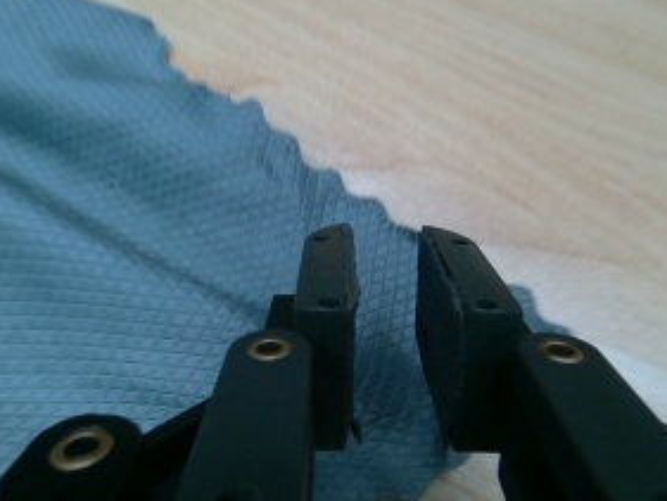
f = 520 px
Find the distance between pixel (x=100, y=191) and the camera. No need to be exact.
5 inches, roughly.
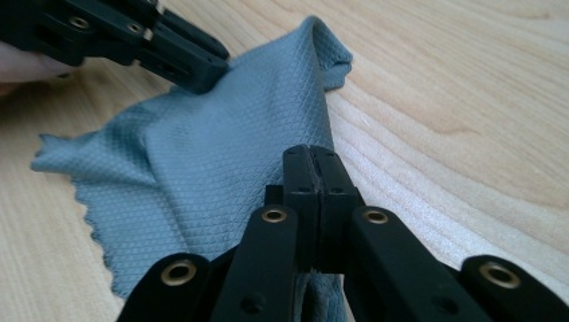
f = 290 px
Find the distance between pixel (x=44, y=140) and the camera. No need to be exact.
7 inches, roughly.
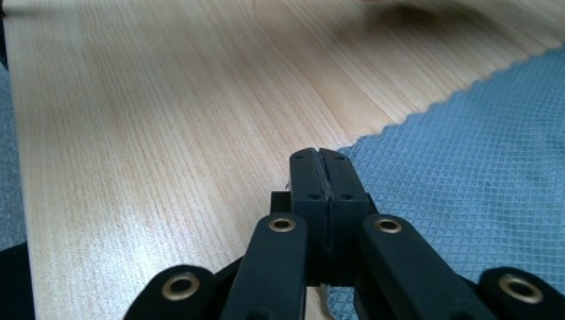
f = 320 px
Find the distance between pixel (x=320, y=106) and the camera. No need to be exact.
6 inches, roughly.
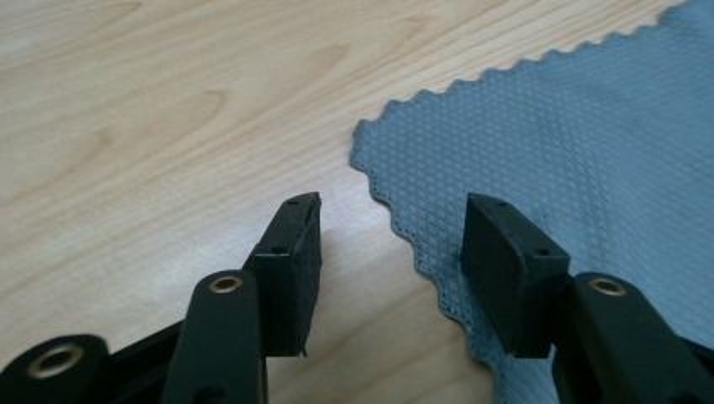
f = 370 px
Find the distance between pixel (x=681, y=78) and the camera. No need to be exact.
5 inches, roughly.
